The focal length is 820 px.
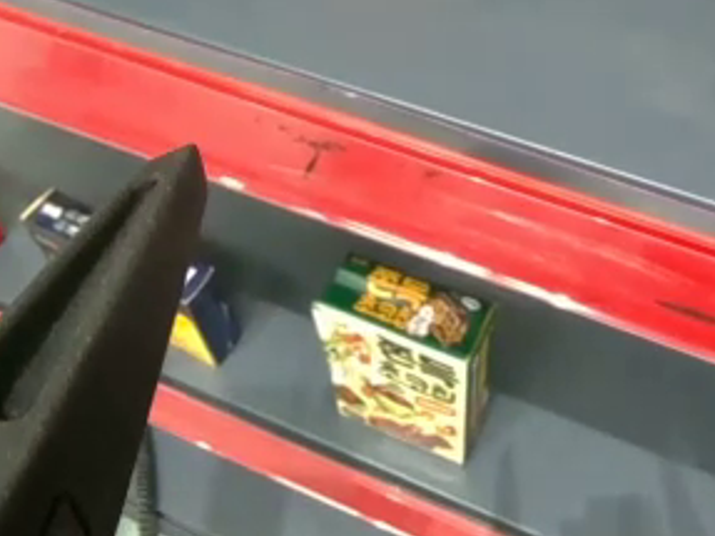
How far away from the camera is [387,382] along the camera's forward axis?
589 mm

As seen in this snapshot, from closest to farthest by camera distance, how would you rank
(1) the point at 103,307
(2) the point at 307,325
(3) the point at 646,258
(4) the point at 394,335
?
(1) the point at 103,307, (3) the point at 646,258, (4) the point at 394,335, (2) the point at 307,325

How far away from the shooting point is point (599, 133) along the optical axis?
271mm

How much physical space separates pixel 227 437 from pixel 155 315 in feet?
1.971

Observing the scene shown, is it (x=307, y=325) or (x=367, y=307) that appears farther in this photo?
(x=307, y=325)

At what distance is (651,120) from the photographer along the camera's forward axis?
271 mm

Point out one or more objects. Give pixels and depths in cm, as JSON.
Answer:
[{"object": "green box", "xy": [407, 352], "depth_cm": 54.6}]

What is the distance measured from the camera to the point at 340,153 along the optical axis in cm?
29.3

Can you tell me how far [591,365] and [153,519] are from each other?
2.011 feet

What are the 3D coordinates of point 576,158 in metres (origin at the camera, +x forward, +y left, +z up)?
(0.264, -0.074, 0.036)

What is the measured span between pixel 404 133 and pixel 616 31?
0.093m

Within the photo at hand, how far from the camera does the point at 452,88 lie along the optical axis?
288 mm

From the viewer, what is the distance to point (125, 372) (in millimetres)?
100

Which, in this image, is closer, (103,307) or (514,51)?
(103,307)

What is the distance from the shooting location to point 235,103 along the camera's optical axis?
0.992 feet

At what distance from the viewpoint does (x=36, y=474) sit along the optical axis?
0.079m

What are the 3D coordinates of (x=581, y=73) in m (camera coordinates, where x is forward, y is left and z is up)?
(0.286, -0.083, 0.070)

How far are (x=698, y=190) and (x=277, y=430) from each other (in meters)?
0.476
